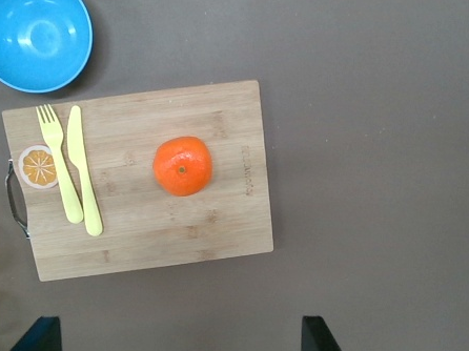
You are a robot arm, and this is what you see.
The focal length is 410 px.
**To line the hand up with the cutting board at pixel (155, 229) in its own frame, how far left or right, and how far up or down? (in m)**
Left: 0.063 m; down: 0.051 m.

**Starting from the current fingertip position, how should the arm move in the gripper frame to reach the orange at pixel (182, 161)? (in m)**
Left: 0.021 m; up: 0.046 m; forward: 0.322 m.

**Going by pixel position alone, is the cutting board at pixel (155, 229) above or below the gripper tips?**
Above.

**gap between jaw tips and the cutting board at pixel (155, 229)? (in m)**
0.395 m.

